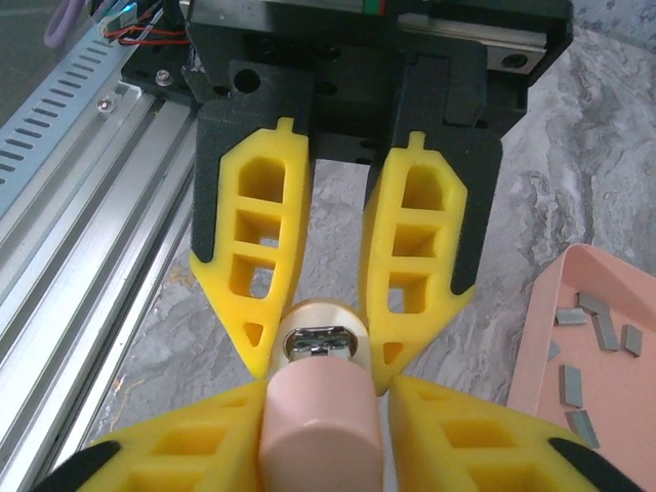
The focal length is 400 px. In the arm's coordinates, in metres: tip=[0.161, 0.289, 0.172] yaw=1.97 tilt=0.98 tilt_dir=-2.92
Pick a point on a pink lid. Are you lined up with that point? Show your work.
Pink lid: pixel (320, 432)
Where the gripper would land if lowered straight down: (333, 398)
Offset right in the picture ≈ -0.009 m
Offset up in the picture ≈ -0.009 m
Picture right, in the arm's axes = (cos(yaw), sin(yaw)) = (cos(1.97), sin(1.97)) = (-0.389, 0.921)
Picture up, in the arm's axes = (-sin(yaw), cos(yaw)) = (-0.921, -0.389)
Move = offset right × picture right + offset up × picture up = -0.009 × (-0.389, 0.921) + (-0.009) × (-0.921, -0.389) = (0.012, -0.005) m
Goal = tip + move = (0.161, 0.289) + (0.012, -0.005) = (0.173, 0.284) m
Distance to move = √(0.012² + (-0.005)²) = 0.013 m
Lined up (within 0.02 m)? 0.013 < 0.02, so yes
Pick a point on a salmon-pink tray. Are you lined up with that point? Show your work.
Salmon-pink tray: pixel (533, 359)
Where the gripper would land if lowered straight down: (333, 398)
Offset right in the picture ≈ 0.164 m
Offset up in the picture ≈ 0.047 m
Picture right, in the arm's axes = (cos(yaw), sin(yaw)) = (cos(1.97), sin(1.97)) = (-0.389, 0.921)
Picture up, in the arm's axes = (-sin(yaw), cos(yaw)) = (-0.921, -0.389)
Move = offset right × picture right + offset up × picture up = 0.164 × (-0.389, 0.921) + 0.047 × (-0.921, -0.389) = (-0.107, 0.133) m
Goal = tip + move = (0.161, 0.289) + (-0.107, 0.133) = (0.054, 0.422) m
Distance to move = √((-0.107)² + 0.133²) = 0.171 m
Lined up (within 0.02 m)? 0.171 ≥ 0.02, so no
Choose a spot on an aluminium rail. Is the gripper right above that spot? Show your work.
Aluminium rail: pixel (93, 196)
Where the gripper would land if lowered straight down: (333, 398)
Offset right in the picture ≈ -0.128 m
Offset up in the picture ≈ 0.153 m
Picture right, in the arm's axes = (cos(yaw), sin(yaw)) = (cos(1.97), sin(1.97)) = (-0.389, 0.921)
Picture up, in the arm's axes = (-sin(yaw), cos(yaw)) = (-0.921, -0.389)
Move = offset right × picture right + offset up × picture up = -0.128 × (-0.389, 0.921) + 0.153 × (-0.921, -0.389) = (-0.091, -0.177) m
Goal = tip + move = (0.161, 0.289) + (-0.091, -0.177) = (0.070, 0.112) m
Distance to move = √((-0.091)² + (-0.177)²) = 0.199 m
Lined up (within 0.02 m)? 0.199 ≥ 0.02, so no
